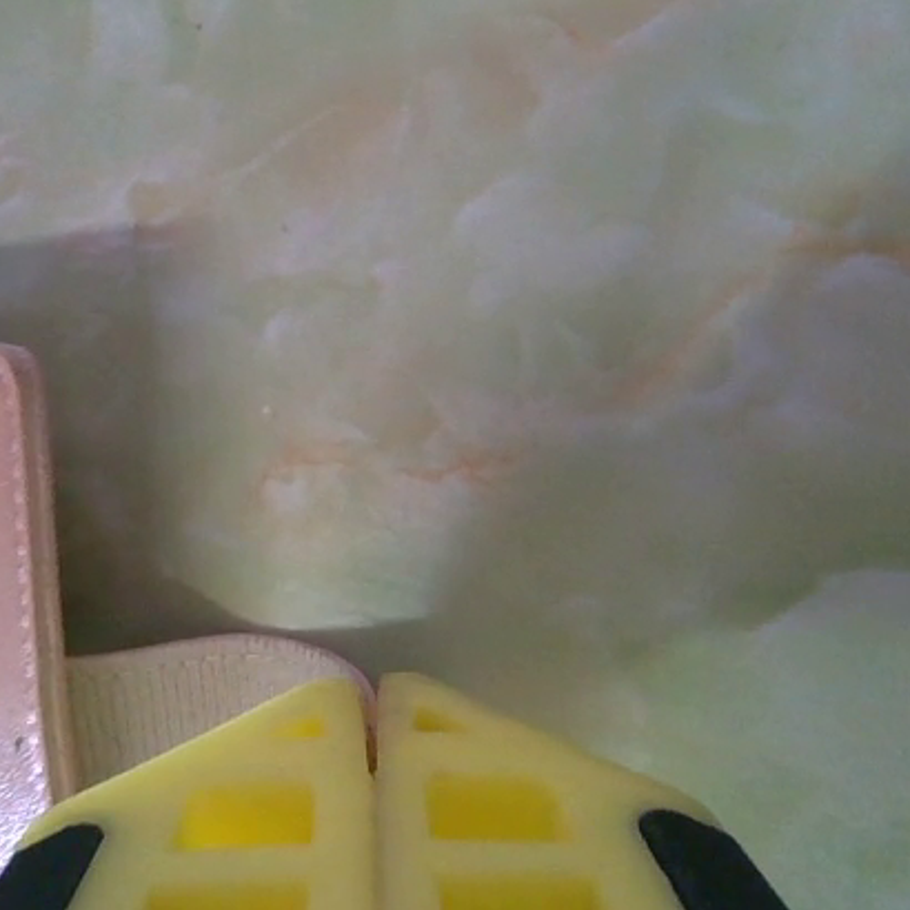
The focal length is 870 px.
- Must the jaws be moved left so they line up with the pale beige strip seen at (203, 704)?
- Yes.
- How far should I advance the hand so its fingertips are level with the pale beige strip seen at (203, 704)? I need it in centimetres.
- 2 cm.
